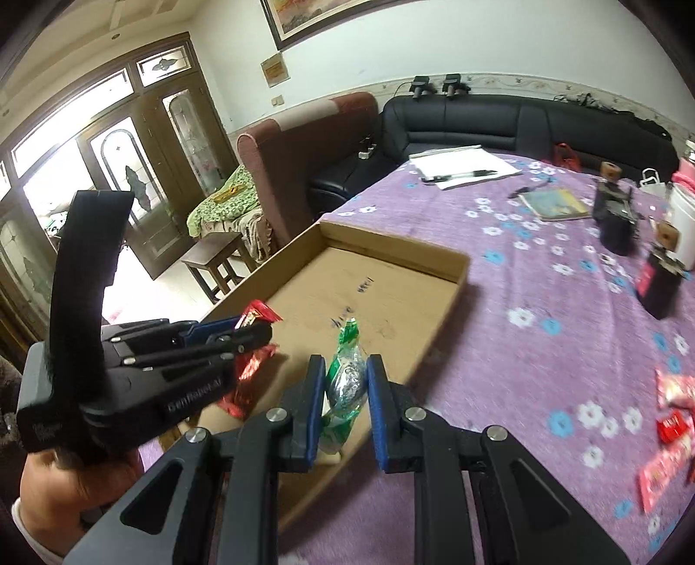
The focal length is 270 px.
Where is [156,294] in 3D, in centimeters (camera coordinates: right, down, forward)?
(-187.9, 2.2, 216.0)

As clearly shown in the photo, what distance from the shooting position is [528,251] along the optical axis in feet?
0.850

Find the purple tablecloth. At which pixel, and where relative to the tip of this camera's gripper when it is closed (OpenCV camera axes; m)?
(521, 370), offset (0.138, 0.025, 0.042)

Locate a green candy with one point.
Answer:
[345, 383]

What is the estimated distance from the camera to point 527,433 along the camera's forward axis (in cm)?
13.6

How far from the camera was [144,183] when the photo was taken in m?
2.073

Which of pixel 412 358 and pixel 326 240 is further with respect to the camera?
pixel 326 240

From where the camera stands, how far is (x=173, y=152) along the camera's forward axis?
2.203m

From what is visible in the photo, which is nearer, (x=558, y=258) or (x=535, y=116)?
(x=558, y=258)

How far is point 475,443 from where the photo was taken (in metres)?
0.063

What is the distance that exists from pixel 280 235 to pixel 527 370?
55.88 inches

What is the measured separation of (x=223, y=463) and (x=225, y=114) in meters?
3.511

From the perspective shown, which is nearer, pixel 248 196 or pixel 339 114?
pixel 339 114

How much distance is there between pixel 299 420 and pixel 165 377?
68 mm

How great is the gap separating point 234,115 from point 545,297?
335.8 cm

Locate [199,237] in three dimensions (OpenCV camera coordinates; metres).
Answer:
(-1.410, -0.527, 2.260)

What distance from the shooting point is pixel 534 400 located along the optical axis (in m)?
0.150

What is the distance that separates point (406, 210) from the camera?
38.2 centimetres

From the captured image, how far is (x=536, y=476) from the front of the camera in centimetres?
4.4
